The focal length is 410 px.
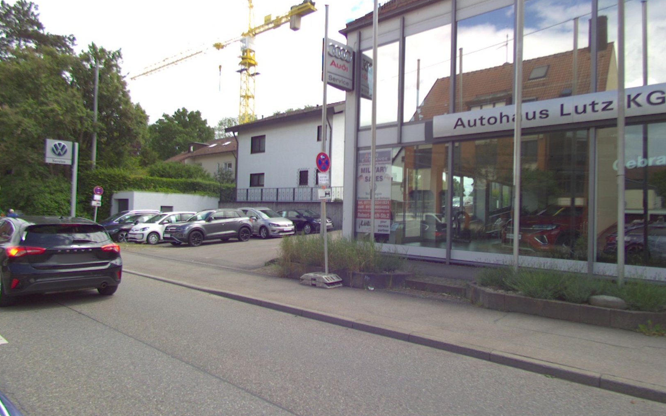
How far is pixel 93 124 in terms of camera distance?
28.3 metres

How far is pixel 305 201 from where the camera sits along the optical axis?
2796 centimetres

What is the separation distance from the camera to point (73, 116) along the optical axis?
89.4 feet

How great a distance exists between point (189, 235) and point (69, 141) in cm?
1522

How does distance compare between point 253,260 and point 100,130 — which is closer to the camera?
point 253,260

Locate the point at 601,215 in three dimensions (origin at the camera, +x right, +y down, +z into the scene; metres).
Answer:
(5.15, 0.14, 7.97)

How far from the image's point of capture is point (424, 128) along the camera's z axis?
34.2 ft

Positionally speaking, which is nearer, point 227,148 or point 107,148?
point 107,148

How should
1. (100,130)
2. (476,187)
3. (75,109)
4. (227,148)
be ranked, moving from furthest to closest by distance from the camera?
(227,148), (100,130), (75,109), (476,187)

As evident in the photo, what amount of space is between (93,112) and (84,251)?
28.5m

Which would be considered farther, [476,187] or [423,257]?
[476,187]

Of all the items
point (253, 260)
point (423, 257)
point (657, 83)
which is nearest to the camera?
point (657, 83)

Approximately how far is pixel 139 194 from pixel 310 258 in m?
21.5

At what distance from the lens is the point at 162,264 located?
38.6 feet

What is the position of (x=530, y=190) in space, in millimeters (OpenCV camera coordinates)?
(11020, -955, 23011)

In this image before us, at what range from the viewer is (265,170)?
3088 cm

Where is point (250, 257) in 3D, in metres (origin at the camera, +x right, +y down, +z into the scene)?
(-2.56, 1.51, 12.72)

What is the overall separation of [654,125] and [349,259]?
298 inches

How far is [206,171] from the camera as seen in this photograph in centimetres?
4409

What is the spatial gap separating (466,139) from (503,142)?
2.68 metres

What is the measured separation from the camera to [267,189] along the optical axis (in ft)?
101

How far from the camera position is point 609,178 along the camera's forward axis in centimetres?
2063

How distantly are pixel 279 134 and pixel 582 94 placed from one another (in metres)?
23.9
